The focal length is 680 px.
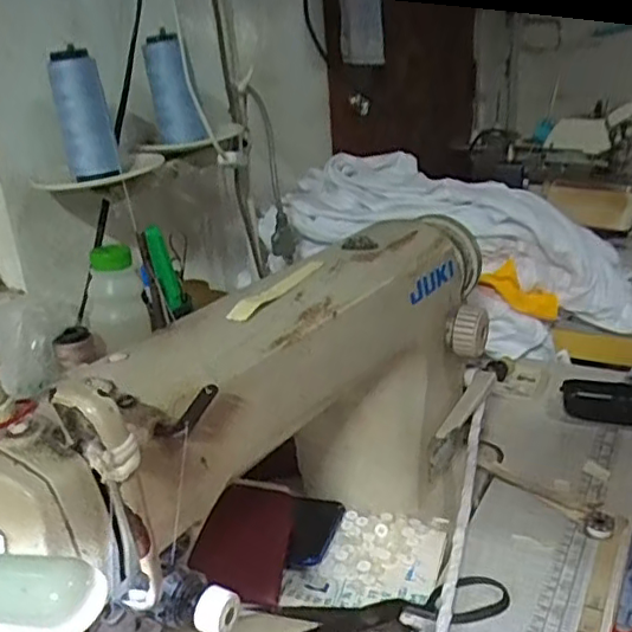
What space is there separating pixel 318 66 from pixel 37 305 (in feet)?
1.796

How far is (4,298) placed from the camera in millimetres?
646

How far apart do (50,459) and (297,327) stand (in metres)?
0.164

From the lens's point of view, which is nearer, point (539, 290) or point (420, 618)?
point (420, 618)

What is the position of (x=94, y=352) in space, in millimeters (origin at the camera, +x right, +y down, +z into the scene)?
(-222, 36, 677)

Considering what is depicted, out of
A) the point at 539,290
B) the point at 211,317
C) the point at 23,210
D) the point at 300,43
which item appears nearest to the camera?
the point at 211,317

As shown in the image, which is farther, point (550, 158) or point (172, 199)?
point (550, 158)

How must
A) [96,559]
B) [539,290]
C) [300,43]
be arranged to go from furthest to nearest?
[300,43] > [539,290] > [96,559]

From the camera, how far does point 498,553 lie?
1.642ft

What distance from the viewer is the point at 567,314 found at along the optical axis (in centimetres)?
83.6

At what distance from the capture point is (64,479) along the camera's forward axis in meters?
0.252

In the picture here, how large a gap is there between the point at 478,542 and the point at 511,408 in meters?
0.238

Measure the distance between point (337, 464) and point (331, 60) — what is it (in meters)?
0.830

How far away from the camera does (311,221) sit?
83.6 centimetres

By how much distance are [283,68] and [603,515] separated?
0.758 meters

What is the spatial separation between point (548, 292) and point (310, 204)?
0.312m

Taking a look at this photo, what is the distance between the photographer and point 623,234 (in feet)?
4.624

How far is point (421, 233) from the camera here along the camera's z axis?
55.7 cm

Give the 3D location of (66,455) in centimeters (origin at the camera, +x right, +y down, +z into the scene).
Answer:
(-9.5, 5.3, 25.8)

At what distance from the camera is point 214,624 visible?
11.63 inches

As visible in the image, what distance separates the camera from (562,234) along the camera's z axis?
0.811 m

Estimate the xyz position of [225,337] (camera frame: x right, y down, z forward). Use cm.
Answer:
(-4.7, 1.1, 35.3)

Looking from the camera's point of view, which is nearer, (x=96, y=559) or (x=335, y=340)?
(x=96, y=559)
